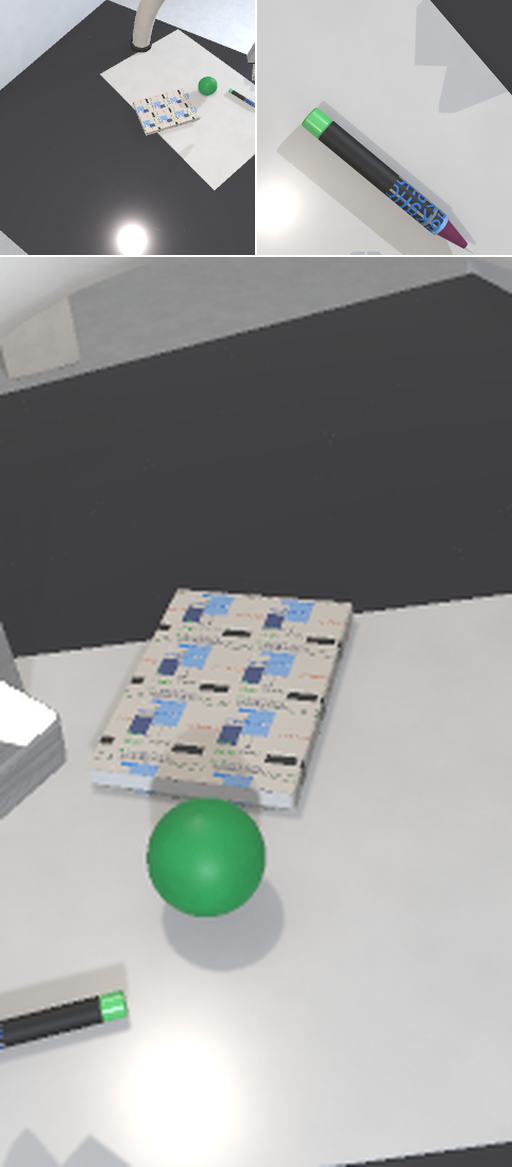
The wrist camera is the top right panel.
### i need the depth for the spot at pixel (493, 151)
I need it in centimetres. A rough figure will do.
approximately 22 centimeters

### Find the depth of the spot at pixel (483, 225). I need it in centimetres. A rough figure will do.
approximately 23 centimeters

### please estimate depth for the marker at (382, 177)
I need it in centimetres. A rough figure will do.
approximately 21 centimeters

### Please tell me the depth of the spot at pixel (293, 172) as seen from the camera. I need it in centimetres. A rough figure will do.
approximately 22 centimeters

